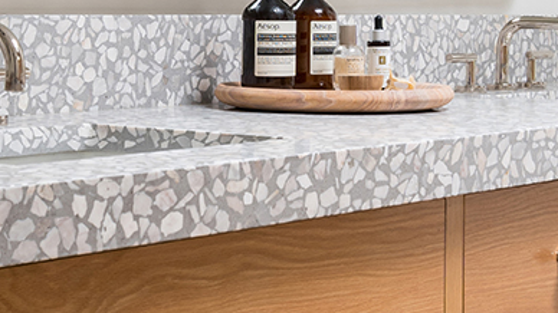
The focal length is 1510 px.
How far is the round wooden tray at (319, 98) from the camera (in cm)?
205.9
